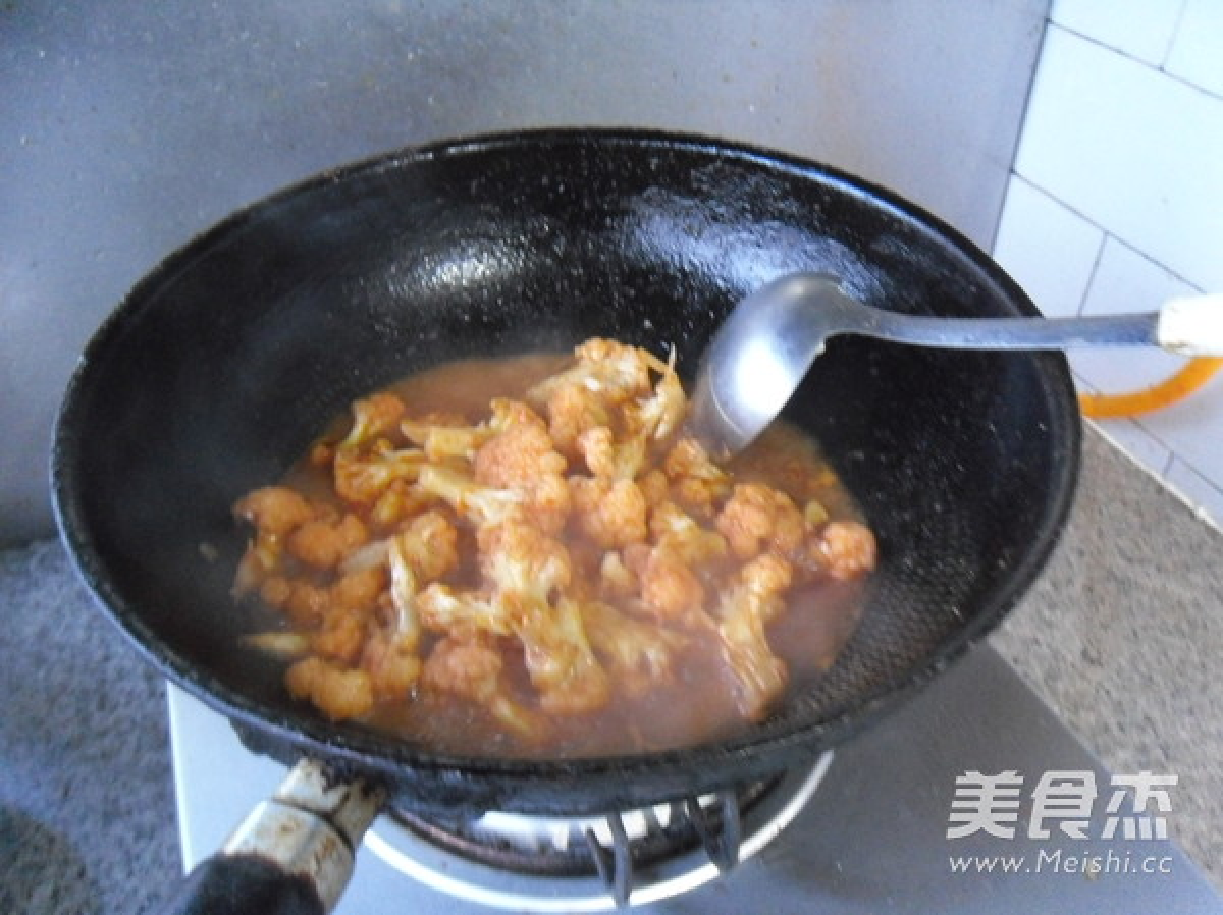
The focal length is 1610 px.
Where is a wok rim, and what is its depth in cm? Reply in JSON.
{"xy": [541, 771], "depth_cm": 41.9}
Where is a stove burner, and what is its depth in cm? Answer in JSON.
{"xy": [594, 846], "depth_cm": 51.1}
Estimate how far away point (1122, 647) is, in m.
0.657
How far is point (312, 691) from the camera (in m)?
0.513
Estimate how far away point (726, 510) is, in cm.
58.3
